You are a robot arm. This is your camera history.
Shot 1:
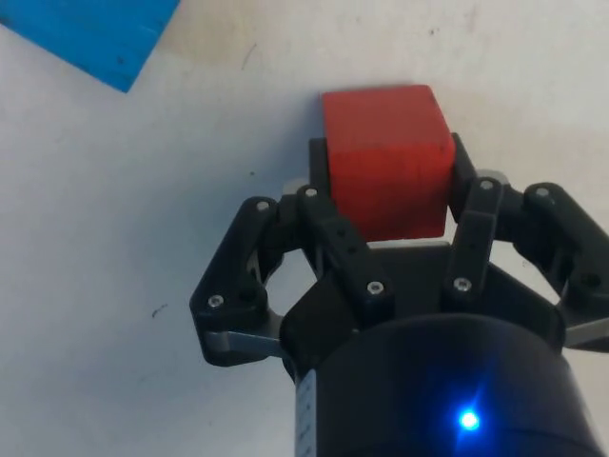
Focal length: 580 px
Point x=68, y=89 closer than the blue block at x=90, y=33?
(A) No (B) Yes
A
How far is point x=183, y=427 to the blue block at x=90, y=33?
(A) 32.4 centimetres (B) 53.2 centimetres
A
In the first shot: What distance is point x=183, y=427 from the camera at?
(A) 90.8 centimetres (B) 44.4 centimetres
B
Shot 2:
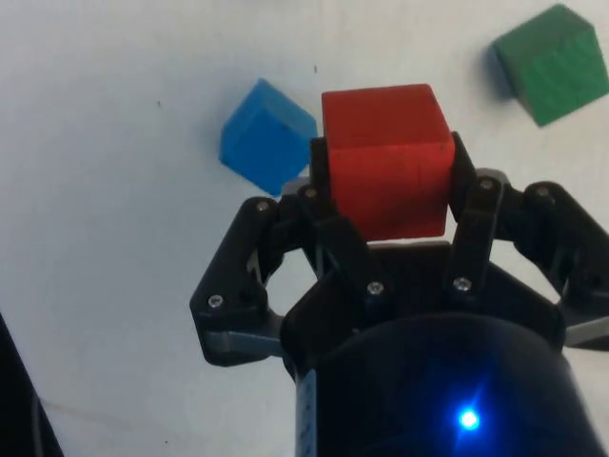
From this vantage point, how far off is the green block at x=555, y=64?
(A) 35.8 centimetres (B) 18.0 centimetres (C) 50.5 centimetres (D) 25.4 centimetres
A
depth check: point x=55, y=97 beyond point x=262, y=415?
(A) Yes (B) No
B
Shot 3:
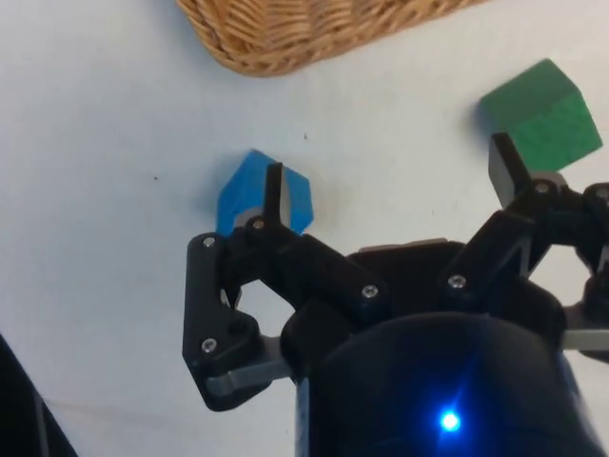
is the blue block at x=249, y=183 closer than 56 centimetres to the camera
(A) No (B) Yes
B
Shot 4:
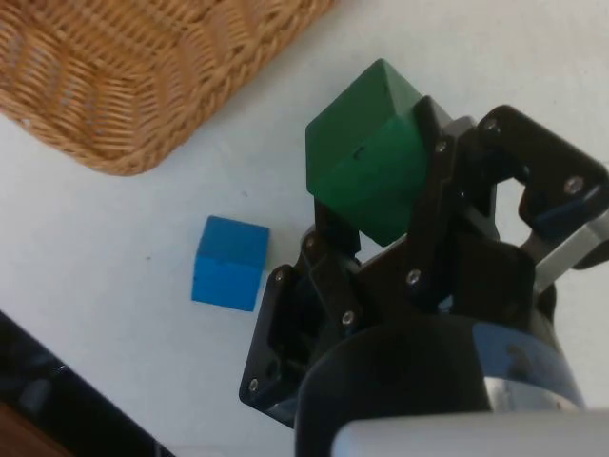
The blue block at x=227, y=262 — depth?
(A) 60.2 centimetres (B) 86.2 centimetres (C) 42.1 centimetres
C
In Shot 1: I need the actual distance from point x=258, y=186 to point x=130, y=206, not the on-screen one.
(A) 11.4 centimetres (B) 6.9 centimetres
B
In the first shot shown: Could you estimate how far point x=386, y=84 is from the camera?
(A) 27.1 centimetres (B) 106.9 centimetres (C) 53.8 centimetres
A
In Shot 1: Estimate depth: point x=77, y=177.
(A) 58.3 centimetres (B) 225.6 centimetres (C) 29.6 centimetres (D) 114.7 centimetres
C
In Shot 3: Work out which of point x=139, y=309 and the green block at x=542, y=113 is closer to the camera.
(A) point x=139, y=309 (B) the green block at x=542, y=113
B
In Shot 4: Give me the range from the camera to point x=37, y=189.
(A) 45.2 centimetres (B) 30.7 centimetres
A
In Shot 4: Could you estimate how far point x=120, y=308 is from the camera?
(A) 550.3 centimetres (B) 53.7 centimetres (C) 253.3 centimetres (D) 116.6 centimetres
B
